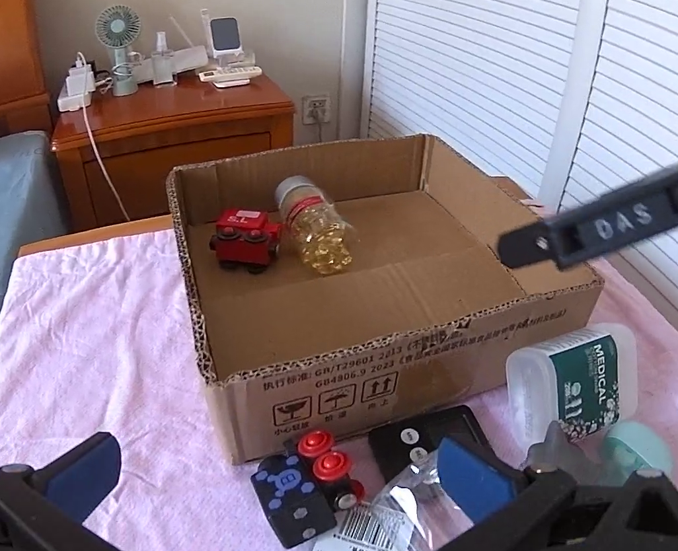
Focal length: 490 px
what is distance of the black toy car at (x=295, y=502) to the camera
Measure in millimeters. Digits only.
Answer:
210
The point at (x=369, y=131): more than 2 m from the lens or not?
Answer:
No
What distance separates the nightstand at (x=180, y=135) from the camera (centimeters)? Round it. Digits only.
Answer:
89
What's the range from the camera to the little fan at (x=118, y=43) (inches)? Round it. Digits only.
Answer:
36
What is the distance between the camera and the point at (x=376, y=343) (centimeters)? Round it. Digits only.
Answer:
24
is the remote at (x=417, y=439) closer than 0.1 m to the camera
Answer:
No
